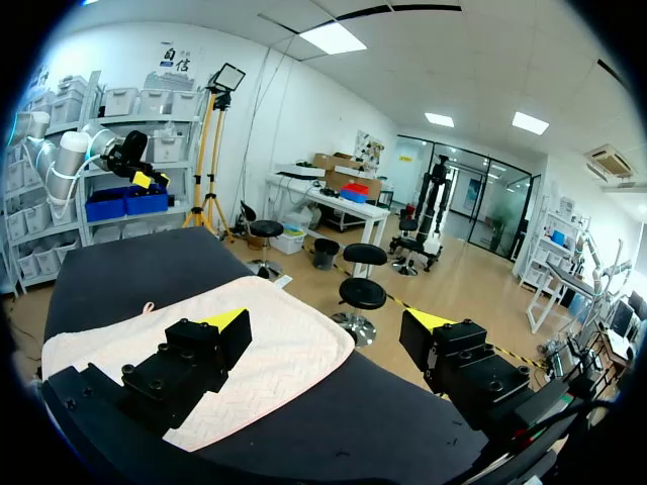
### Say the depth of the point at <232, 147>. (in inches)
81.1 inches

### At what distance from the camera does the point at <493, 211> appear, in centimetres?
316.9 centimetres

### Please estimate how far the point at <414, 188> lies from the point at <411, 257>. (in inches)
89.7 inches

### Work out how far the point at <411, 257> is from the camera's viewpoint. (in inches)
105.7 inches

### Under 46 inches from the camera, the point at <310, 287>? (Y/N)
N

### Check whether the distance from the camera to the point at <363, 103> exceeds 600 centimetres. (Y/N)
N

